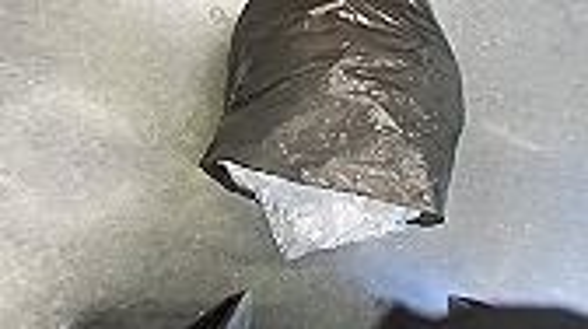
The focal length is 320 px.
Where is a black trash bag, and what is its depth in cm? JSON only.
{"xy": [334, 141], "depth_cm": 26.0}
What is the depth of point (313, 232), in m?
0.31
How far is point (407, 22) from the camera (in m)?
0.30
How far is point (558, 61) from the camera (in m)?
0.76
